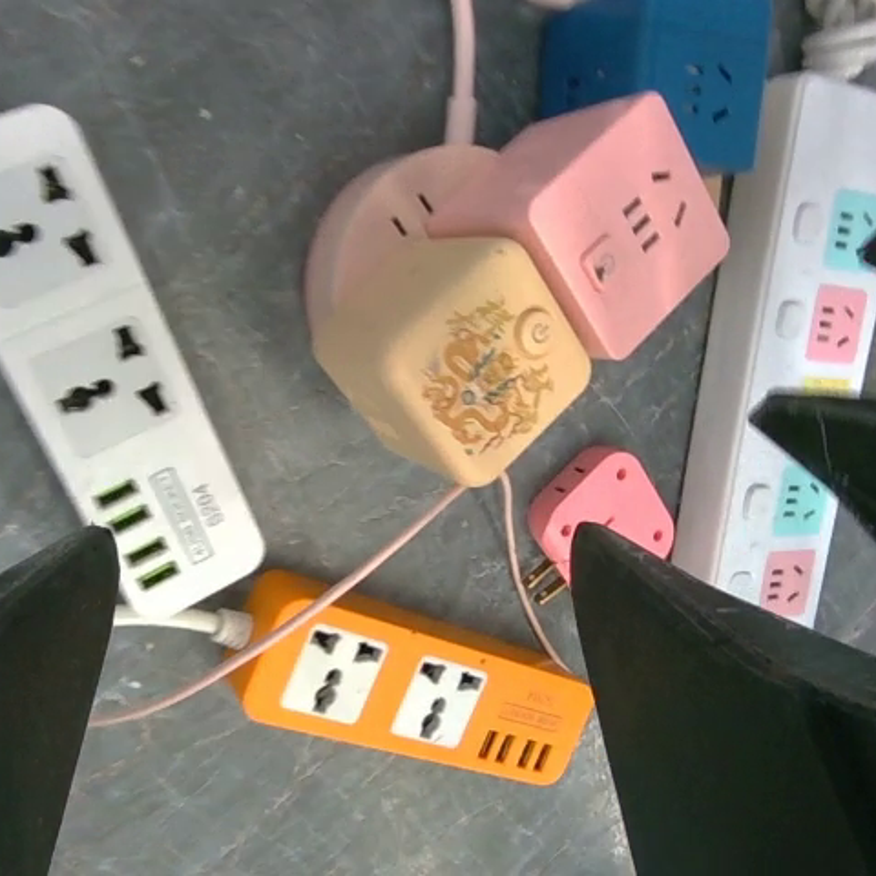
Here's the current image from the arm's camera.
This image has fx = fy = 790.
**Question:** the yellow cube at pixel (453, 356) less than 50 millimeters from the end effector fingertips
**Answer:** no

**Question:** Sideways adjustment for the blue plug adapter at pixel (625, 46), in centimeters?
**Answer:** right 9.6 centimeters

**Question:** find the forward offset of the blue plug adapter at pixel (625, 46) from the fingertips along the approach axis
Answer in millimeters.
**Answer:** 190 millimeters

